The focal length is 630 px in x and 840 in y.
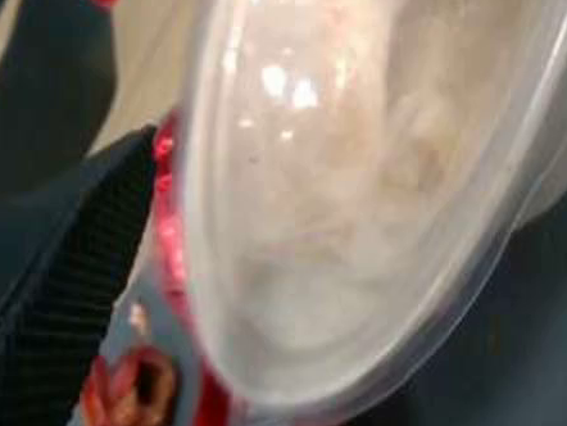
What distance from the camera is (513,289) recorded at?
0.185 meters

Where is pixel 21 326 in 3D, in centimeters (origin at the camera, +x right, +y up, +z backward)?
(-3.0, -1.0, -7.9)

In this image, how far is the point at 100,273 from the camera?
0.100m

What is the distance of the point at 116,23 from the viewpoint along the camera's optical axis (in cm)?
53.1

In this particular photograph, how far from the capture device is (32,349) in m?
0.081

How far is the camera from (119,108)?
1.580 ft

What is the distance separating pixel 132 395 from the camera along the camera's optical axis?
0.969 ft

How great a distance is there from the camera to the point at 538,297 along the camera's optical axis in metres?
0.178

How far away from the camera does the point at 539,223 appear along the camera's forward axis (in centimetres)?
18.3

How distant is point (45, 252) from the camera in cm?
8.6
